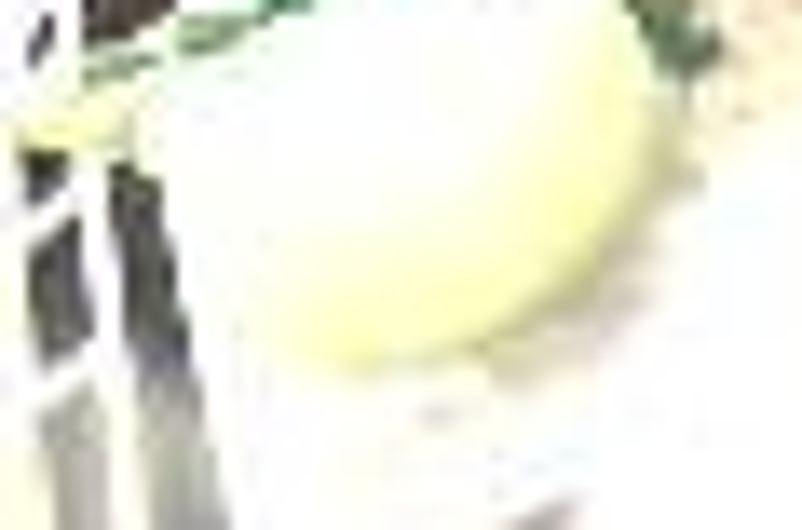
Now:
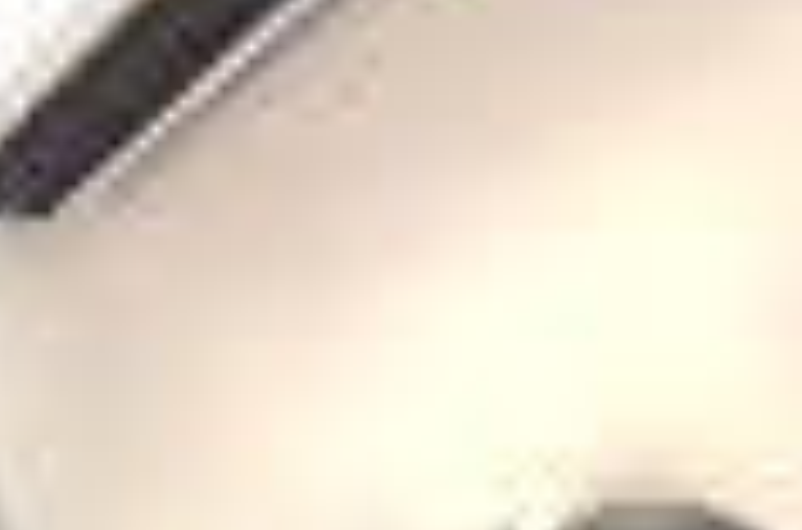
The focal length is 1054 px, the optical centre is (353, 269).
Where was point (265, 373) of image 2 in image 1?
out of view
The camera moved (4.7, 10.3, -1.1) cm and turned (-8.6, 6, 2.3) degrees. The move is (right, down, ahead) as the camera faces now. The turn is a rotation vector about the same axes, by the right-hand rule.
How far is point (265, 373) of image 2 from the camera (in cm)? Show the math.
In image 1: out of view, so can't triangulate
Estimated depth ≈ 36.6 cm
